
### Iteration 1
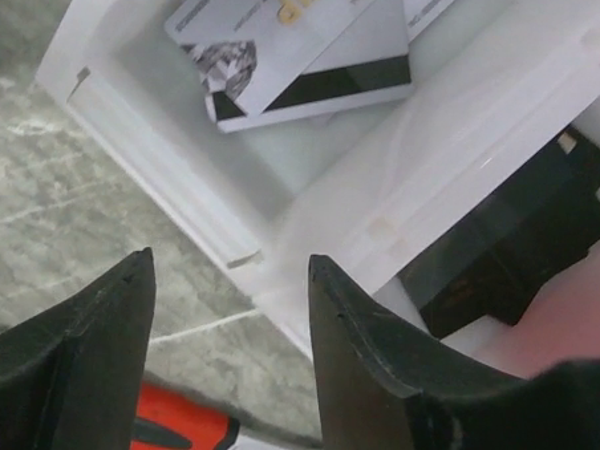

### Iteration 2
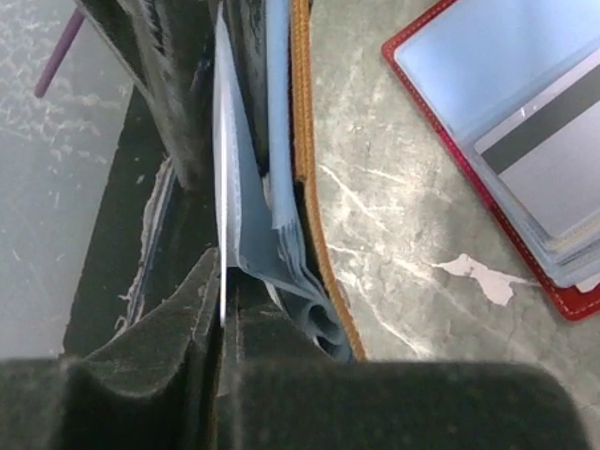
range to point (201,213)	0.339 m
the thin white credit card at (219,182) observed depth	0.122 m
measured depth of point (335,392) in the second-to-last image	0.104 m
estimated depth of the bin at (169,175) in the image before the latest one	0.210 m
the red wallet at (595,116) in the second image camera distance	0.234 m
